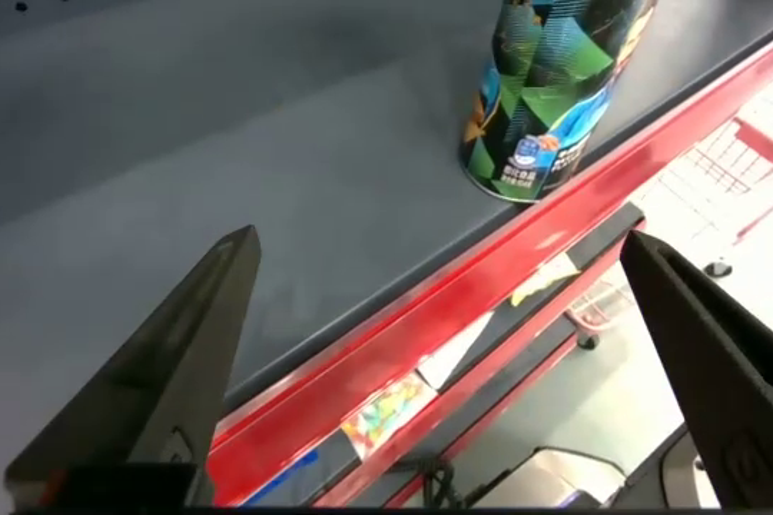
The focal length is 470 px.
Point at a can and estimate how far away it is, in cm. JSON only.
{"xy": [563, 40], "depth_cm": 17.9}
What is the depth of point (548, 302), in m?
0.715
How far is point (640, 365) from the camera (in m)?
1.271
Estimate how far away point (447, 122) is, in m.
0.285
